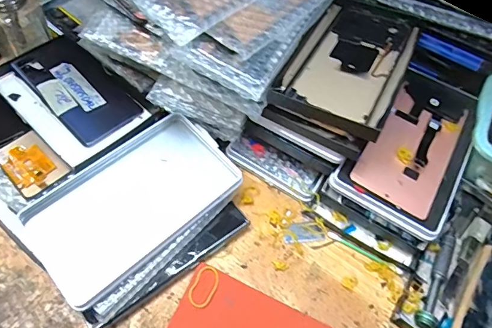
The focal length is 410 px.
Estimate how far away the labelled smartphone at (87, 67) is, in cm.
45.4
